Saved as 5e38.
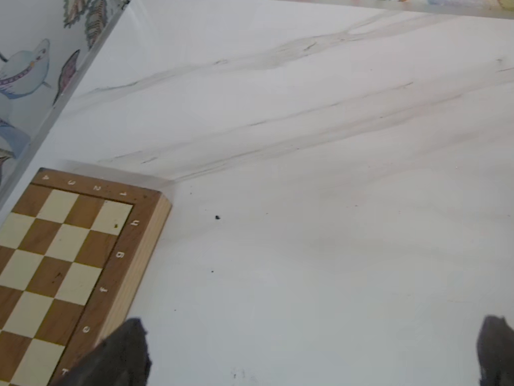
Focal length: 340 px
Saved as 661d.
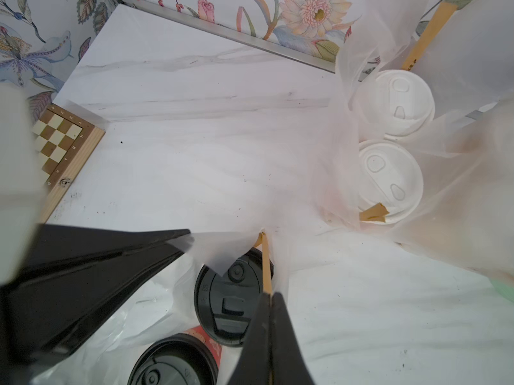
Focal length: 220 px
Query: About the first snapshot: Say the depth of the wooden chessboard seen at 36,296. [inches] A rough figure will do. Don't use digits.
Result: twelve inches
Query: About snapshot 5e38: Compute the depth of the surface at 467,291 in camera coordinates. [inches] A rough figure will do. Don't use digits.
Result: ten inches
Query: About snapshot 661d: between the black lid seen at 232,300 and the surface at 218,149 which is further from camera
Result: the surface at 218,149
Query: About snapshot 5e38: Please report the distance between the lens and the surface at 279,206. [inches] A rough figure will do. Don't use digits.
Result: thirteen inches
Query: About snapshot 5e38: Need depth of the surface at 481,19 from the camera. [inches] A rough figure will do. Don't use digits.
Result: fifteen inches
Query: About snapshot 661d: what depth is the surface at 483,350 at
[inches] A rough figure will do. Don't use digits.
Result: thirteen inches
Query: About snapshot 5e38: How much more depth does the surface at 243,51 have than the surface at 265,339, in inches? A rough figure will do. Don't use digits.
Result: five inches
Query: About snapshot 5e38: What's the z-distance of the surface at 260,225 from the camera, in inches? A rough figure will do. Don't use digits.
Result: thirteen inches
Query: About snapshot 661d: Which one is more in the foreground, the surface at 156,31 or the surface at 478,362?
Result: the surface at 478,362
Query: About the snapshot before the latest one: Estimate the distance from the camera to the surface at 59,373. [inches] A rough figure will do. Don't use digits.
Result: eleven inches
